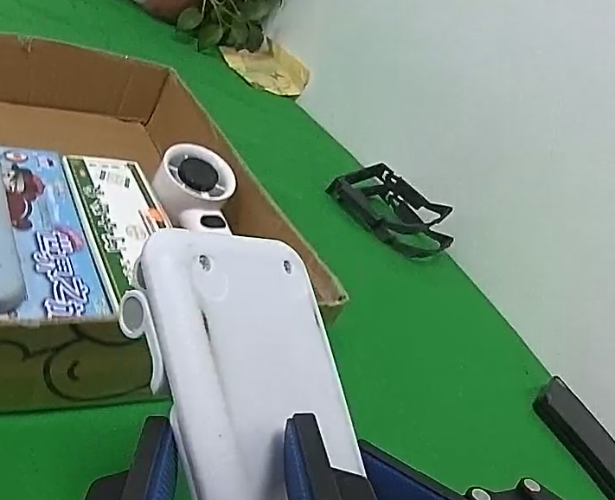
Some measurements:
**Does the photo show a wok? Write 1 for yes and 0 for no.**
0

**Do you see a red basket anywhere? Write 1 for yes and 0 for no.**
0

**Find a white handheld fan. Give the pixel, then the depth in meters. It may not be in the frame, in which case answer 'n/a'.**
x=195, y=189, 0.377 meters

